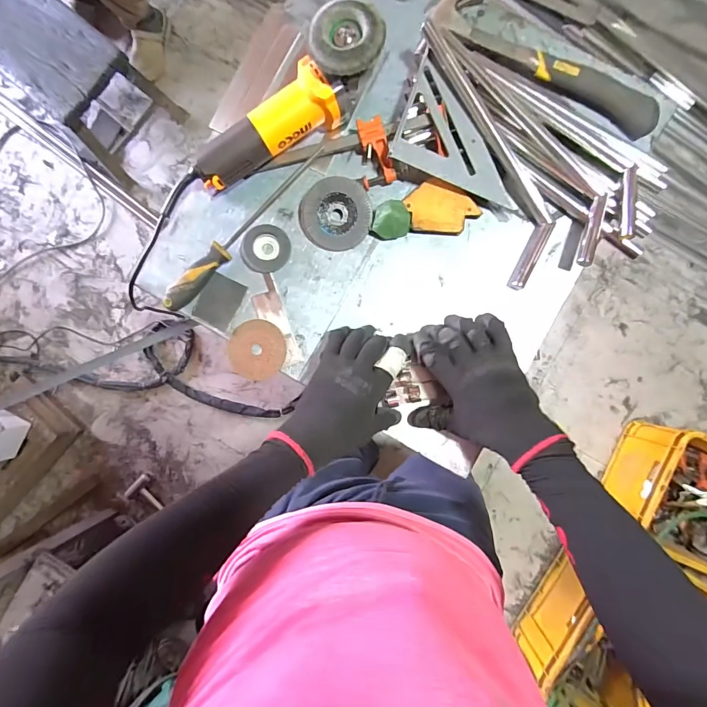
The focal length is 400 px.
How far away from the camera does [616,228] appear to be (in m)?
0.528

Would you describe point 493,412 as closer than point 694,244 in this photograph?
Yes

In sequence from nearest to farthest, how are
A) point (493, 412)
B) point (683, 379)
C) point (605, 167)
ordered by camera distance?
point (493, 412) < point (605, 167) < point (683, 379)

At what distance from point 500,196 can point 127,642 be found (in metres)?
0.621

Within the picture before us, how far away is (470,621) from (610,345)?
55.49 inches

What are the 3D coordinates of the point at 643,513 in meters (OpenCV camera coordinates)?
(0.865, 0.476, 1.178)

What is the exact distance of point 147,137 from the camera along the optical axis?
1.480 meters

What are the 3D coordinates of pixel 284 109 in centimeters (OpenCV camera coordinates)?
(-8.9, -31.4, 50.9)

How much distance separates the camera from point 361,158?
561 mm

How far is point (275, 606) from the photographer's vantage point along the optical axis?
314mm

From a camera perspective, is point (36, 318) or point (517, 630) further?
point (36, 318)

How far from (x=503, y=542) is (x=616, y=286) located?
3.347 feet

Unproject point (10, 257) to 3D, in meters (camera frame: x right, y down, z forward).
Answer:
(-1.331, -0.374, 1.534)

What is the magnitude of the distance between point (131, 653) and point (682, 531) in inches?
66.98

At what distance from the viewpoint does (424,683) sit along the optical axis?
21.5 cm

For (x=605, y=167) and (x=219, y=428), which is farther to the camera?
(x=219, y=428)

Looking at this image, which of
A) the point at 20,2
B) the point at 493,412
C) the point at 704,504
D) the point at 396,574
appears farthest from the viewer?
the point at 704,504

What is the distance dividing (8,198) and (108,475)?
1132mm

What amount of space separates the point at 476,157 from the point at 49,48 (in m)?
1.277

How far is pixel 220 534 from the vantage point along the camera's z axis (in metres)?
0.392

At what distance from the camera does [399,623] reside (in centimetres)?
25.9

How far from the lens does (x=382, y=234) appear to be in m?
0.538

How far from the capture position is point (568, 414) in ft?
4.368
